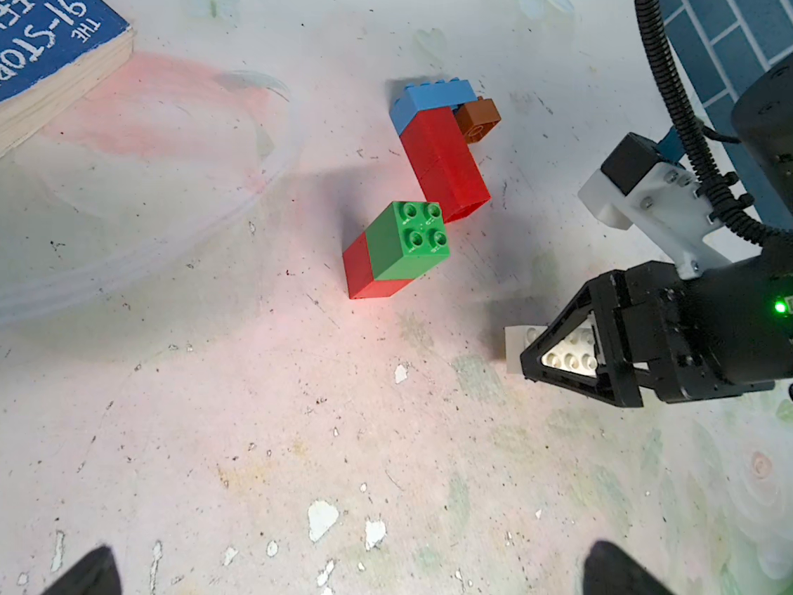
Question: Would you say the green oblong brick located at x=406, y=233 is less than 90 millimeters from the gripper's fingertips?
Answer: no

